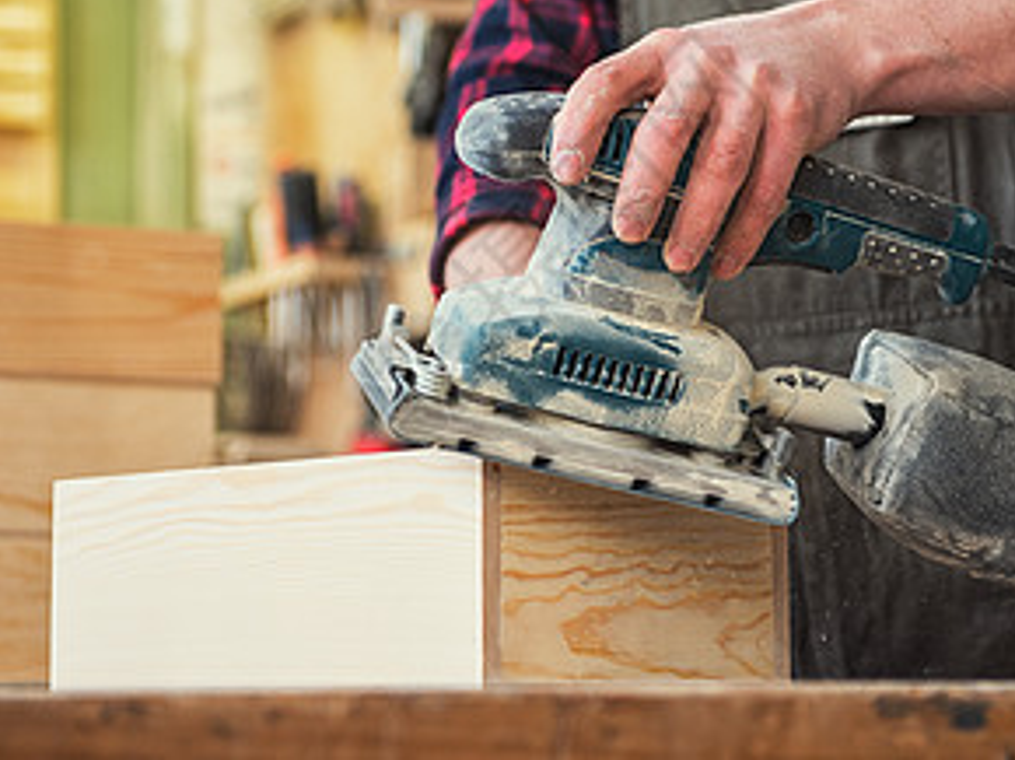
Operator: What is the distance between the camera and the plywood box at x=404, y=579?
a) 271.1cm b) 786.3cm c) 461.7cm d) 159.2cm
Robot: d
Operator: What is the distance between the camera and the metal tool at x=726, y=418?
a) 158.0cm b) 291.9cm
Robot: a
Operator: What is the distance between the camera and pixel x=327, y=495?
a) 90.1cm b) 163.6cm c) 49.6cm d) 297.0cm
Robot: b
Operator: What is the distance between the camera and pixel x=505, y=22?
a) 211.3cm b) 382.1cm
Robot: a
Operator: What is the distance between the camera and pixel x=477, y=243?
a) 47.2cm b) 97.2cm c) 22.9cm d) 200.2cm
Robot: d
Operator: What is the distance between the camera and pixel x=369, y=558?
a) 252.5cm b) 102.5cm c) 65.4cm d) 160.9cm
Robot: d
